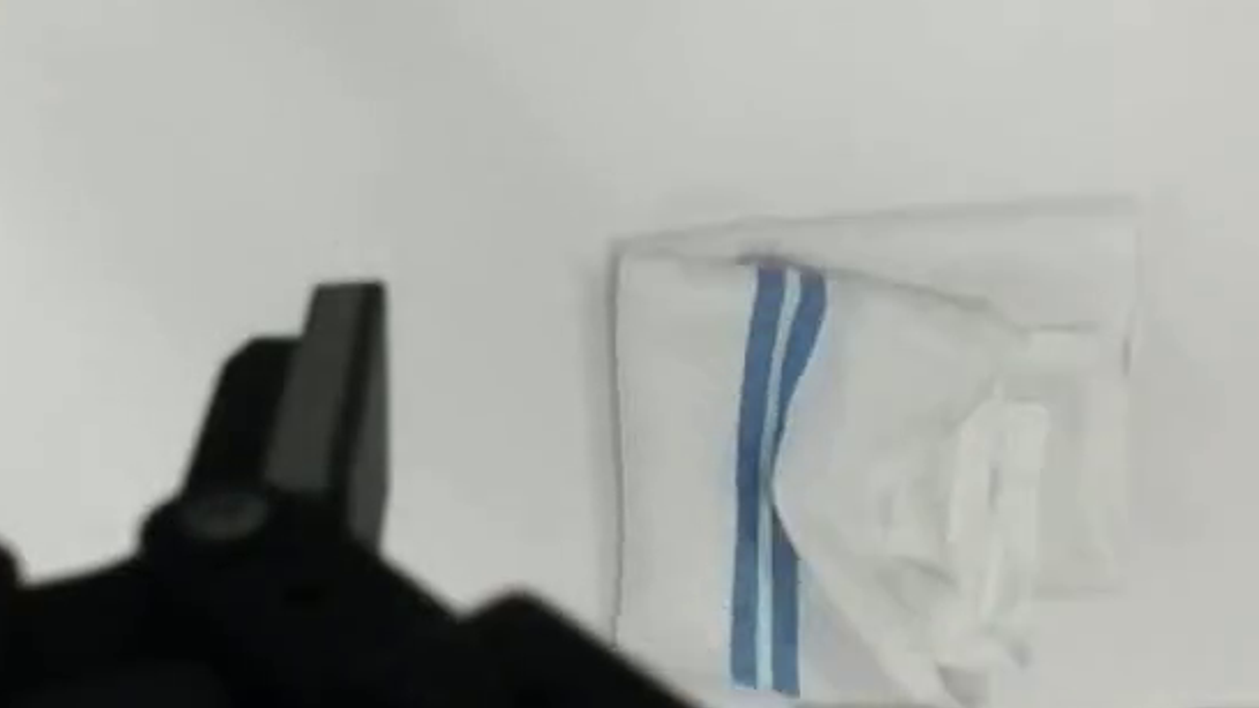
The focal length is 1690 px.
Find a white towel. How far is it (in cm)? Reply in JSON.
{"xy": [685, 432], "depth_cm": 61.9}
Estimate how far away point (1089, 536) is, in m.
0.640
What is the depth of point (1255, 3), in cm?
57.4
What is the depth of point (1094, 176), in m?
0.592
